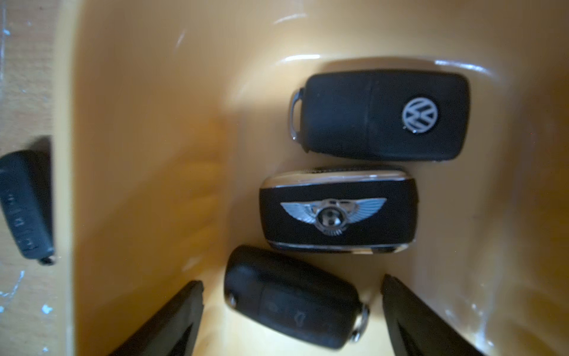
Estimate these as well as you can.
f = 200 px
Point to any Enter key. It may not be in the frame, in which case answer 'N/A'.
N/A
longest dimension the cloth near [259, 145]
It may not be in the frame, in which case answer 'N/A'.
N/A
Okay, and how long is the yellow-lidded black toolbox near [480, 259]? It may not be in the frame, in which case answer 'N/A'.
N/A
